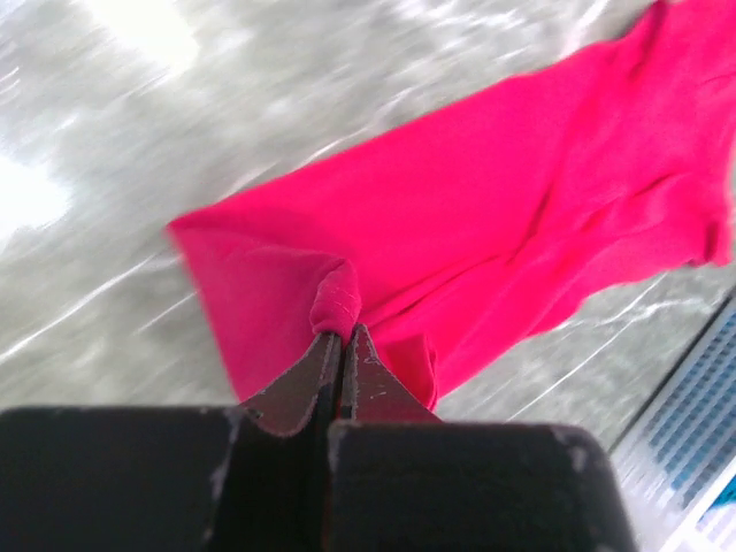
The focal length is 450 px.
Relative to the surface at 323,261, the surface at 582,376 is further back by twenty centimetres.
The depth at the surface at 635,151 is thirty-three centimetres.
The Euclidean distance from the surface at 568,58 to the surface at 56,276 measures thirty-three centimetres.
Behind the surface at 56,276, at a greater camera distance, sits the surface at 568,58, by seven centimetres.
